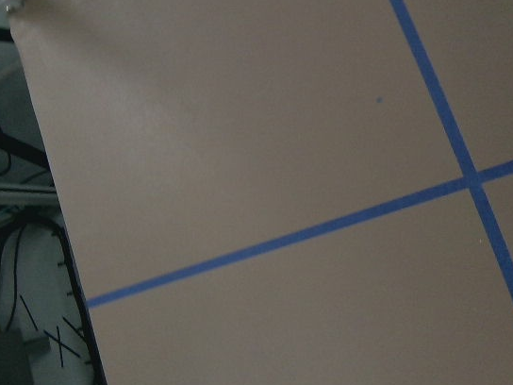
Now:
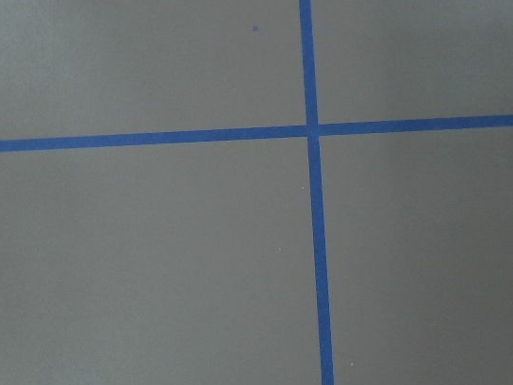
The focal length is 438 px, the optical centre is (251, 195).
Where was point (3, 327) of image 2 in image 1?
[186, 372]
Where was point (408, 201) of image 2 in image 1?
out of view
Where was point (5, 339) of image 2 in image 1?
[189, 382]
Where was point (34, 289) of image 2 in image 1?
[208, 336]
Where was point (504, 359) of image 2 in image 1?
out of view
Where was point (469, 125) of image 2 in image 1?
out of view
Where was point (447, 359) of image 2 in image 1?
out of view
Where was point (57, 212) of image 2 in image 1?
[219, 265]
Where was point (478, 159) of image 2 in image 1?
out of view
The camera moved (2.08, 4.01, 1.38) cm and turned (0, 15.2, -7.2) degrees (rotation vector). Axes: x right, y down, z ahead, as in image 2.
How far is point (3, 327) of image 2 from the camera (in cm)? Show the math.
Same point in image 1: (186, 372)
Lens distortion: small
With the camera's turn undone = (186, 372) rotated by (0, -15.2, 7.2) degrees = (35, 369)
Disparity in y = 369 − 327 = 42 px
Pixels from centre = 369 − 195 = 174 px
Depth = (focal length × move down − pixels from centre × move ahead) / disparity = (438 × 4.01 − 174 × 1.38) / 42 = (1756.38 − 240.12) / 42 = 1516.26 / 42 = 36.1 cm
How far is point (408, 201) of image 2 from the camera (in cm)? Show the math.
Same point in image 1: out of view, so can't triangulate
Depth ≈ 36.7 cm
